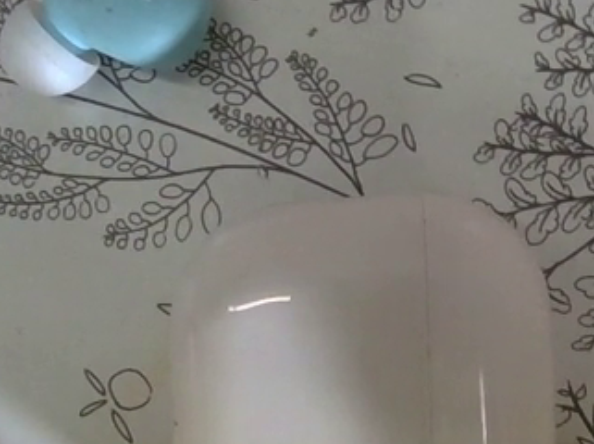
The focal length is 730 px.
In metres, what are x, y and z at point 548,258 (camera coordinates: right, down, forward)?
(0.034, 0.005, 0.095)

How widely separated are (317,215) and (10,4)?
56 mm

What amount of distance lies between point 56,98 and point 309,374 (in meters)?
0.054

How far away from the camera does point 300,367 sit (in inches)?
3.13

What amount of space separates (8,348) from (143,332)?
0.062 feet

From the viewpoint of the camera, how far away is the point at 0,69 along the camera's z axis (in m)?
0.105

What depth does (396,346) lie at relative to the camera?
3.08 inches

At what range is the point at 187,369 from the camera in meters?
0.085

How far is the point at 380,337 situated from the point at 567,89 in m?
0.045

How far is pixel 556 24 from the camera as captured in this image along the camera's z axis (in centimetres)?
9.7

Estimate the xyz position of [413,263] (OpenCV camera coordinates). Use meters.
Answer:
(0.013, 0.005, 0.081)

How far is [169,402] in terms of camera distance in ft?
0.324

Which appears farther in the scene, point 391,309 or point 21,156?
point 21,156

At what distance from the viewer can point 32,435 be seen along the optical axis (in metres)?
0.101

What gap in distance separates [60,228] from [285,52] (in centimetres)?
3.9

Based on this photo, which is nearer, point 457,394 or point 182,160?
point 457,394

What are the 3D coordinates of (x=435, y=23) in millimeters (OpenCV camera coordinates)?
(19, -27, 99)

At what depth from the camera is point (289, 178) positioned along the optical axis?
99mm

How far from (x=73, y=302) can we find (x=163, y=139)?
2.5cm

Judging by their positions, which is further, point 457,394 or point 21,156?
point 21,156

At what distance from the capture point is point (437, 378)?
7.7 cm
